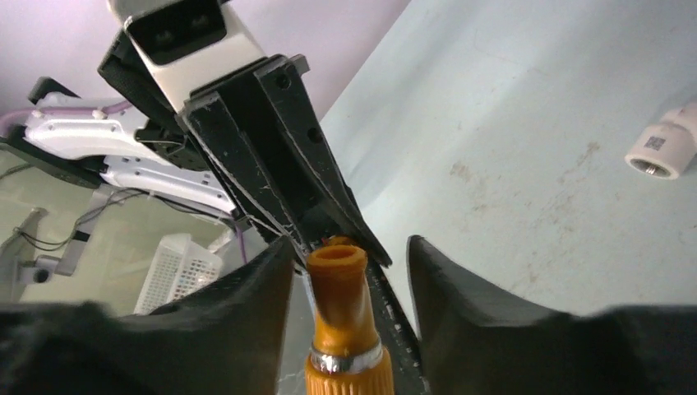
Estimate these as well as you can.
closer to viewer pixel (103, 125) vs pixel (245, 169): pixel (245, 169)
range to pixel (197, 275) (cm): 84
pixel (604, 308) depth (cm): 28
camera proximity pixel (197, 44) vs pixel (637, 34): pixel (197, 44)
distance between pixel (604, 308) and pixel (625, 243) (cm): 6
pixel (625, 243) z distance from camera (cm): 29
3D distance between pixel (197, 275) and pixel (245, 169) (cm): 76
